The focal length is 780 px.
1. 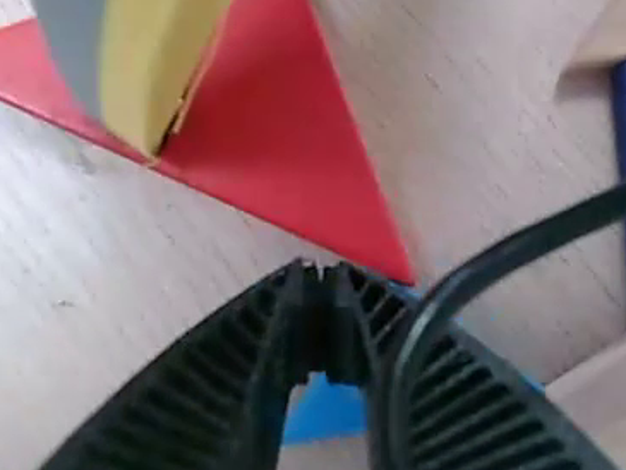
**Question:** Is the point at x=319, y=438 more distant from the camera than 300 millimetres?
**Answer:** No.

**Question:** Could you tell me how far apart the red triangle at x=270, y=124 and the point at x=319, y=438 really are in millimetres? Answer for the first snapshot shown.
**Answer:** 59 millimetres.

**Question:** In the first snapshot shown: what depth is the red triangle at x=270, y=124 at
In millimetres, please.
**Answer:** 148 millimetres.

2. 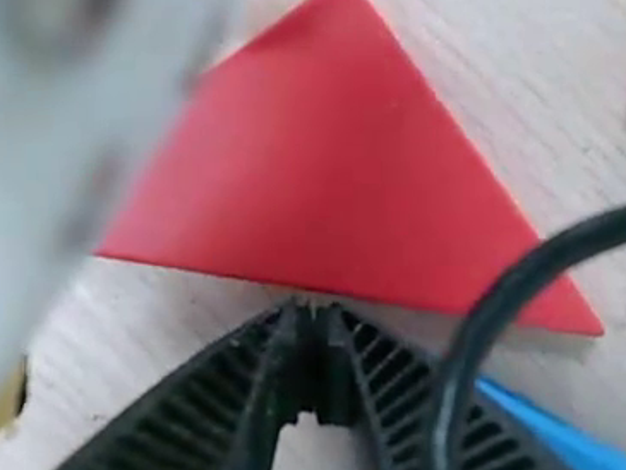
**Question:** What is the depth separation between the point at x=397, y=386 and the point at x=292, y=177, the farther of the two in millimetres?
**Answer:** 23 millimetres.

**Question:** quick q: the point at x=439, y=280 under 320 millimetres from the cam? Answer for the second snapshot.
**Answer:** Yes.

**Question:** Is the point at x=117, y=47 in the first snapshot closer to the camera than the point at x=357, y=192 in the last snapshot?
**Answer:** Yes.

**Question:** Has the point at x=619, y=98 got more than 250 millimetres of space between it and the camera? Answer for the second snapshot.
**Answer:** No.

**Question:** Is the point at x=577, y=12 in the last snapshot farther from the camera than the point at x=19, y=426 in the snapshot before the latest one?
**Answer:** No.

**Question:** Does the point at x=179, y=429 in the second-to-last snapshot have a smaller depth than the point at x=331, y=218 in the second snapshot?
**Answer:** Yes.

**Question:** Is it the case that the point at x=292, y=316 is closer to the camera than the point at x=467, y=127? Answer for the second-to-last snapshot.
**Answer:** Yes.

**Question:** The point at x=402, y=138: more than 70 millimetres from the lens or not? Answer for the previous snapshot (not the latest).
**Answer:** Yes.

